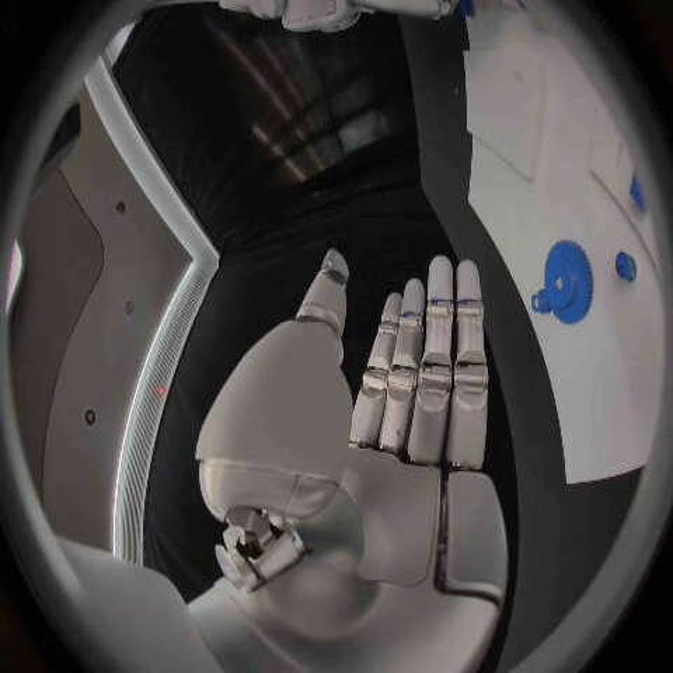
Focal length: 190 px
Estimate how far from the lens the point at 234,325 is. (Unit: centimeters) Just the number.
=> 118.5
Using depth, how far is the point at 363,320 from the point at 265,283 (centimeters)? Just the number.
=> 75.4
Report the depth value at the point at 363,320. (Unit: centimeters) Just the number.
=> 80.5
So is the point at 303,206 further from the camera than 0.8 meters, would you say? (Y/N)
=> Y
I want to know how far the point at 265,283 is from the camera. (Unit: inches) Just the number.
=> 47.5
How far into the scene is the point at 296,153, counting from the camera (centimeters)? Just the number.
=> 95.5
